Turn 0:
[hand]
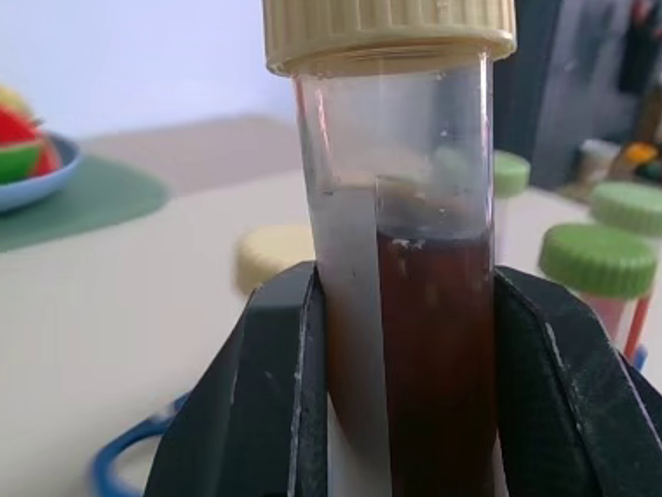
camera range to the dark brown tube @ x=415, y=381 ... 86 mm
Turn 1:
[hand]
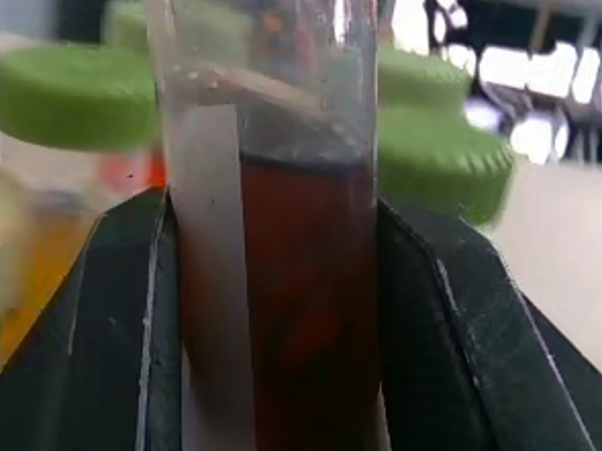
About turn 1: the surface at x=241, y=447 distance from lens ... 88 mm
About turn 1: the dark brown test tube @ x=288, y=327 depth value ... 84 mm
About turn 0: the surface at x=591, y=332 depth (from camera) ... 75 mm
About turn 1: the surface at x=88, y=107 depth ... 144 mm
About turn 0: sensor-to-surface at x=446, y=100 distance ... 83 mm
